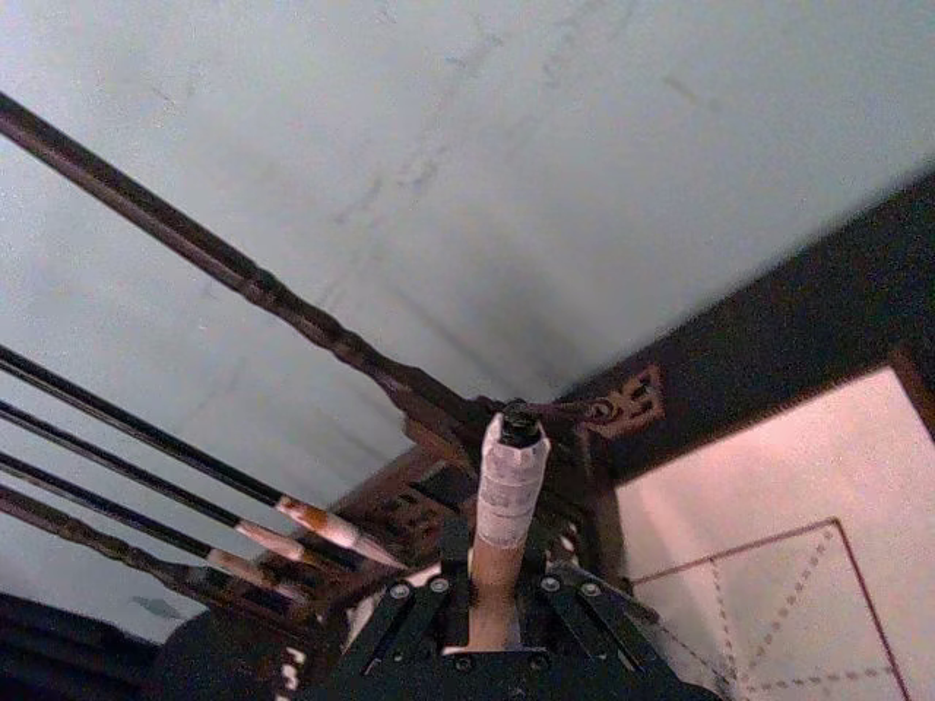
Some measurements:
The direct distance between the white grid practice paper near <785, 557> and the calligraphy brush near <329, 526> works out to 8.0 inches.
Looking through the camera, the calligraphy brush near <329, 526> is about 11.5 inches away.
